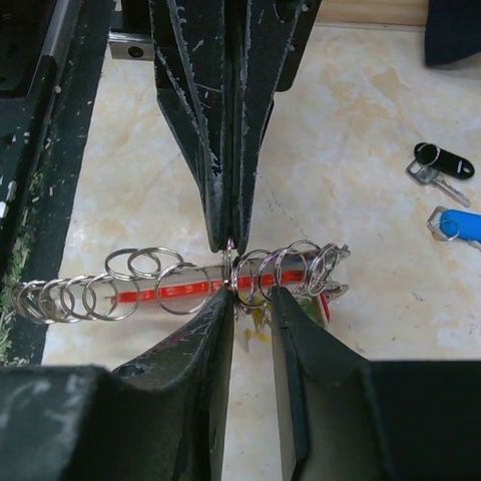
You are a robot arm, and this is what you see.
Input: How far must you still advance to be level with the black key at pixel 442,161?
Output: That'd be 6.2 inches.
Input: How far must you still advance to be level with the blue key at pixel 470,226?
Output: That'd be 4.1 inches.
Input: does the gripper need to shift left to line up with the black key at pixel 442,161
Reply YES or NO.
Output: NO
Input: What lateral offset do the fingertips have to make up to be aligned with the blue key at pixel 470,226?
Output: Roughly 5.9 inches to the right.
